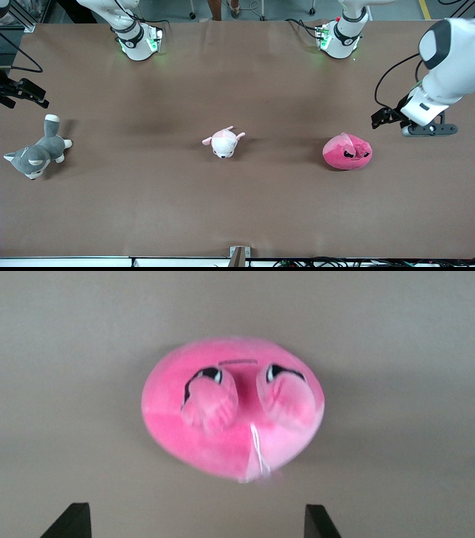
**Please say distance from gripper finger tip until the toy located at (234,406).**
approx 126 millimetres

